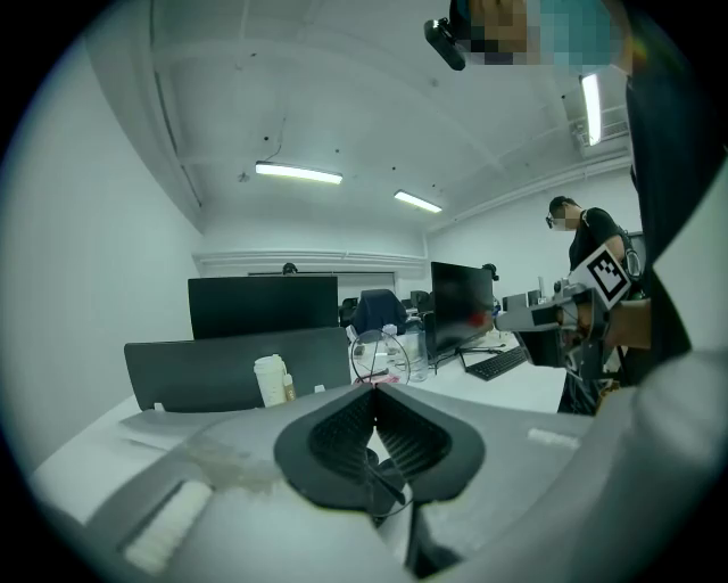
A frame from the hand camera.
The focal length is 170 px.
pixel 300,391 depth ... 0.5 m
sensor-to-pixel 416,273 distance ... 4.3 m
more distant of pixel 289,154 / pixel 283,186 ... pixel 283,186
3D dist pixel 300,391 to pixel 416,273 ... 4.2 m
